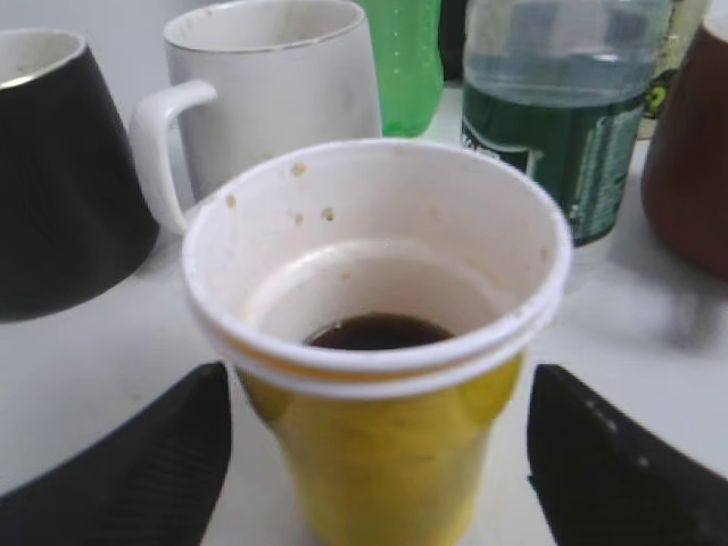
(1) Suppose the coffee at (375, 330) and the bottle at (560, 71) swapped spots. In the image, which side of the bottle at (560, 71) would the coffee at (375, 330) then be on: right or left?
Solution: right
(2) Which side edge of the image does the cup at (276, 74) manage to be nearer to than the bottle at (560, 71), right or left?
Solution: left
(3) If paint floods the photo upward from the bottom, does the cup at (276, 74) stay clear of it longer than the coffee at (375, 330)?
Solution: yes
